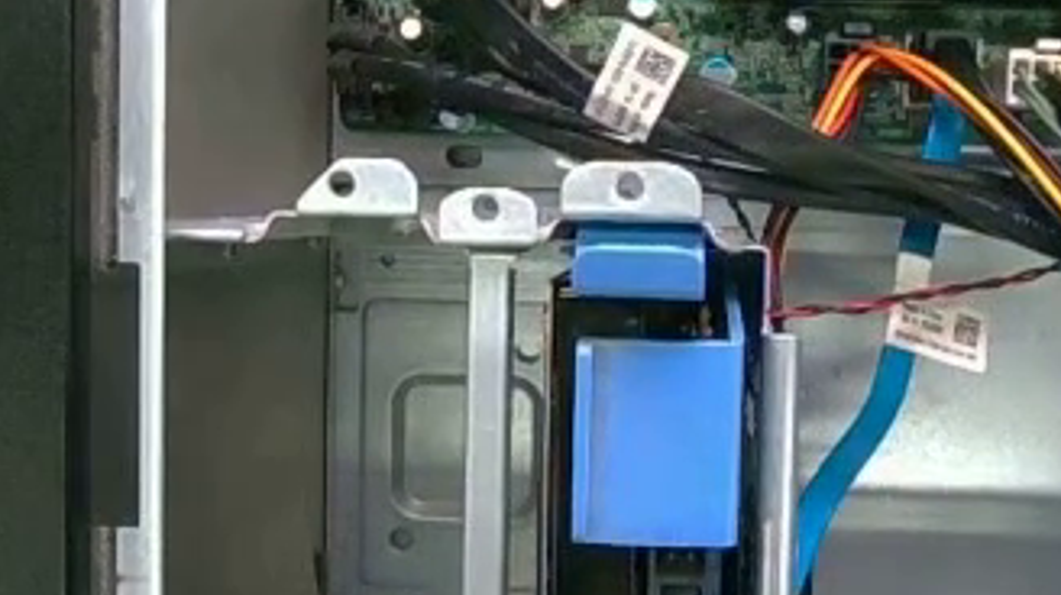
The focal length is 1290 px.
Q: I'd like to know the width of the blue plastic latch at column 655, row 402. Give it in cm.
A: 2.1 cm
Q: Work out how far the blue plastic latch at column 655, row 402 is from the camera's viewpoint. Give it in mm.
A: 161 mm
